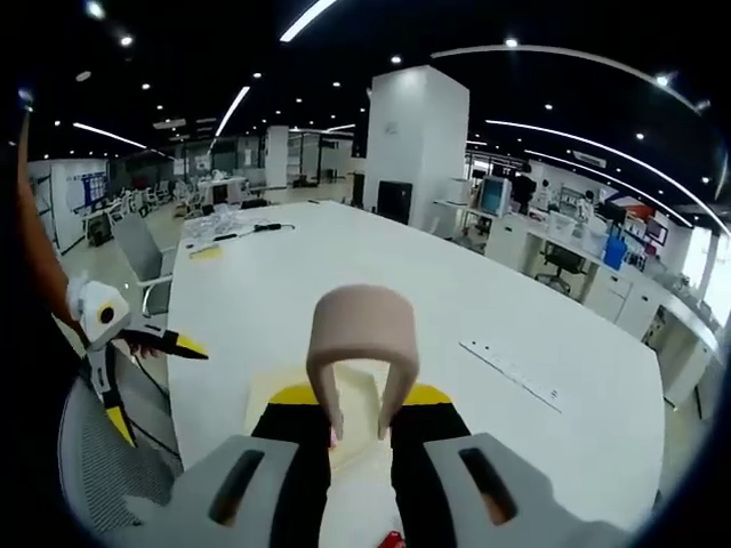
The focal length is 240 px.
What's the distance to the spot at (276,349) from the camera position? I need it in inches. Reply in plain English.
Maybe 17.5 inches.
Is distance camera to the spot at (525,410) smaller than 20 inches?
Yes.
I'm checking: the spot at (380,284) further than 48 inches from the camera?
No.
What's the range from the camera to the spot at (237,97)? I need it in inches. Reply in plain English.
I'd estimate 129.6 inches.
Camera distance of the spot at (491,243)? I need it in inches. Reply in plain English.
The camera is 84.6 inches from the spot at (491,243).
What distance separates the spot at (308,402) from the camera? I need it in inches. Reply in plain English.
The depth is 3.3 inches.
